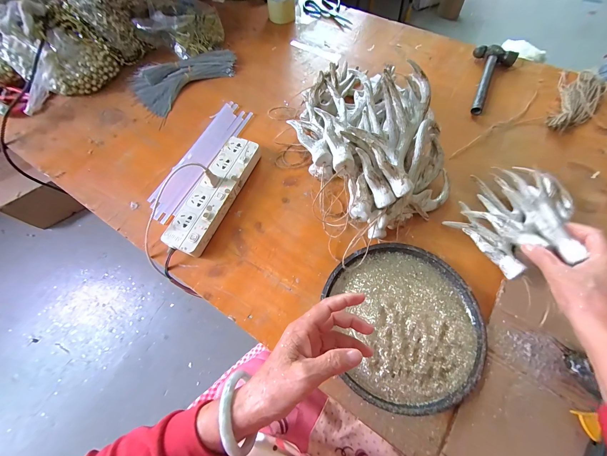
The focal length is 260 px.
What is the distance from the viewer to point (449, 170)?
51.7 cm

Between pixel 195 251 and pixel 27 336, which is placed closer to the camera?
pixel 195 251

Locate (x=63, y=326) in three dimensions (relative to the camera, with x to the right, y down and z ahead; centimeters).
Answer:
(-95.1, 38.9, 102.2)

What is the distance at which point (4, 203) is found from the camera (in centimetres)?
104.7

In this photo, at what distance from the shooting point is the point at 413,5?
75.70 inches

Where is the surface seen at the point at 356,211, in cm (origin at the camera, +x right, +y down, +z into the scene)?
(7.9, -2.4, 38.3)

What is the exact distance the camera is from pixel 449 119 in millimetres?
588

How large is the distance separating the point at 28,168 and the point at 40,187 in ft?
0.268

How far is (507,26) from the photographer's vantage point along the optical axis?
6.303 feet

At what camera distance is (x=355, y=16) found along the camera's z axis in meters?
0.816

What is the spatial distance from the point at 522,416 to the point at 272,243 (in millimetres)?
426

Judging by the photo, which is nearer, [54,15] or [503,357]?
[503,357]

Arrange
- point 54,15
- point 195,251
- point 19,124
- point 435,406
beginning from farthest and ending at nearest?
point 54,15
point 19,124
point 195,251
point 435,406

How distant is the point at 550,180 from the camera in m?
0.458

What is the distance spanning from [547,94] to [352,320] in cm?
73.7

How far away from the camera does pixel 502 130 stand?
0.559m

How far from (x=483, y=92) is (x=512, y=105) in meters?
0.073

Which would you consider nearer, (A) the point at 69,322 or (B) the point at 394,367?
(B) the point at 394,367

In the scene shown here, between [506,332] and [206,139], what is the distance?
0.650m

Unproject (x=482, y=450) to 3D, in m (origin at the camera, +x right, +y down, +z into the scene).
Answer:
(0.224, 0.277, 0.321)

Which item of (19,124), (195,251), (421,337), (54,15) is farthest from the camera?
(54,15)

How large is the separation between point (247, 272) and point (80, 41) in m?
0.753

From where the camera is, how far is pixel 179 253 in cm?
45.1
